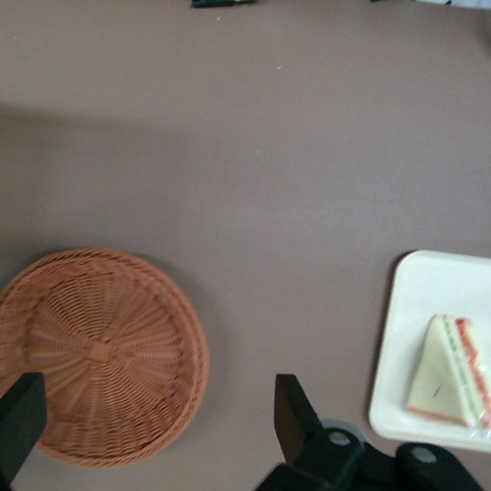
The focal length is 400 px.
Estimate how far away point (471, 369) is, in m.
0.502
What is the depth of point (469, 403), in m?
0.492
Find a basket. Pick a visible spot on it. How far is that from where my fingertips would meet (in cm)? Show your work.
Where the fingertips would meet: at (163, 378), depth ~ 16.3 cm
Basket: at (95, 319), depth ~ 54.2 cm
Forward = object depth - fingertip depth = 54.2 - 16.3 = 37.9 cm
Right of the fingertips ~ -12.1 cm
Down from the fingertips ~ 4.1 cm
Distance = sqrt(forward**2 + right**2 + down**2) = sqrt(37.9**2 + (-12.1)**2 + 4.1**2) = 40.0 cm
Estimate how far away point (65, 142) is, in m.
0.536
